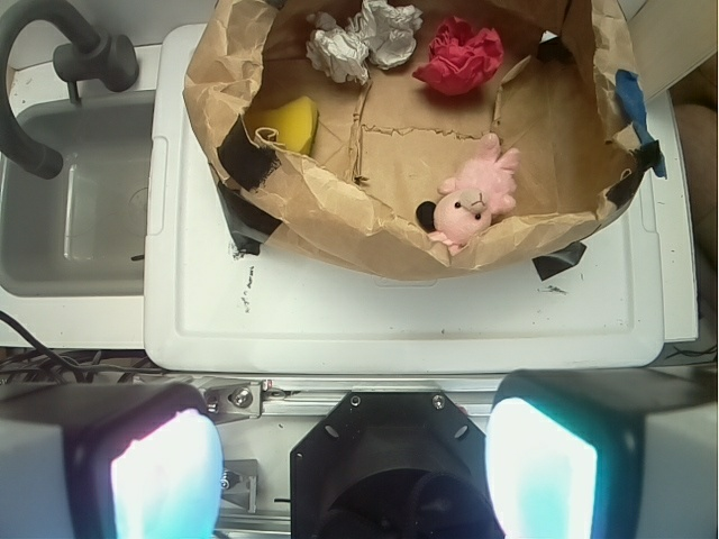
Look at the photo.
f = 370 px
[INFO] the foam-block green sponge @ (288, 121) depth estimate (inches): 10.3
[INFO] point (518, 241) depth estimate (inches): 6.8
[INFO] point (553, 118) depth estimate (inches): 10.4
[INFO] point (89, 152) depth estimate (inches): 13.4
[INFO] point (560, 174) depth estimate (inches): 10.1
